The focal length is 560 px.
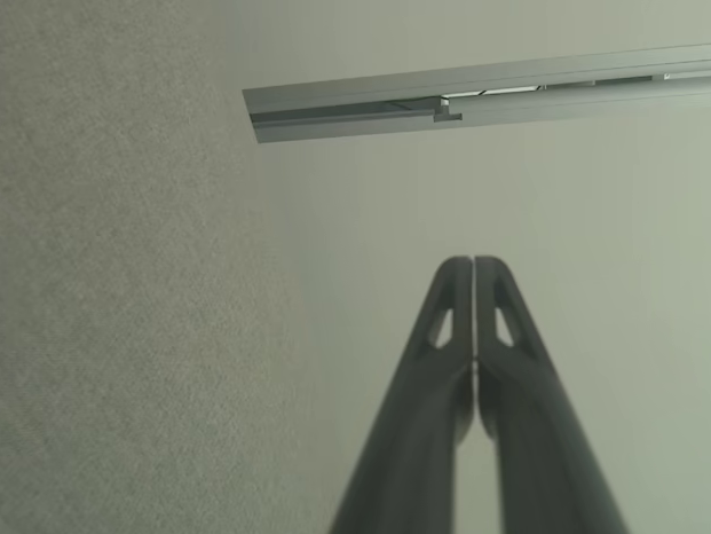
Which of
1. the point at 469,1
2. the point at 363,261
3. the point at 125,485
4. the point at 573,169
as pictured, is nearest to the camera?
the point at 125,485

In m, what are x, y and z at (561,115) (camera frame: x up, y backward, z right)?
(0.192, -0.656, 0.257)

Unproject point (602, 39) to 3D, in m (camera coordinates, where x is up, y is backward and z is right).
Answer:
(0.268, -0.593, 0.286)

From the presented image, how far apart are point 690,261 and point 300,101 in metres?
0.577

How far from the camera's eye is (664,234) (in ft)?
2.318

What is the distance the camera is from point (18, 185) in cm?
19.7

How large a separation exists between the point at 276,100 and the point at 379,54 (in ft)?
0.471

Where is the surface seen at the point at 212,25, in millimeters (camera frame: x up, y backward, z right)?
(150, -361, -86)

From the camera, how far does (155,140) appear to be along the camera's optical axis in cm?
27.5

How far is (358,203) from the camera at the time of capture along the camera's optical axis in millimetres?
769

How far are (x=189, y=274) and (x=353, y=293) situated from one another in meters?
0.558

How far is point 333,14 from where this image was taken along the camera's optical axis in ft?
2.093

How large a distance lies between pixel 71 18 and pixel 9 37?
0.117 feet

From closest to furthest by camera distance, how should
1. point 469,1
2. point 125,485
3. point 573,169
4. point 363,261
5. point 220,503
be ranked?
point 125,485 → point 220,503 → point 469,1 → point 573,169 → point 363,261

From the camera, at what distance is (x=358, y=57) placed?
0.660m

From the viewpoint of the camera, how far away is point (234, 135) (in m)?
0.373

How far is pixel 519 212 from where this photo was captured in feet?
2.407

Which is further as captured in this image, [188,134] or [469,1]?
[469,1]

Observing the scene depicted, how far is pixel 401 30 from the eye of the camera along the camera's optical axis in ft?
2.077

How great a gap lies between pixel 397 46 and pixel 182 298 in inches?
18.43

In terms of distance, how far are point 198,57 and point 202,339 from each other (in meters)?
0.158

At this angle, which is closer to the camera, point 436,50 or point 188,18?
point 188,18

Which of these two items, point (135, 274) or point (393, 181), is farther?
point (393, 181)
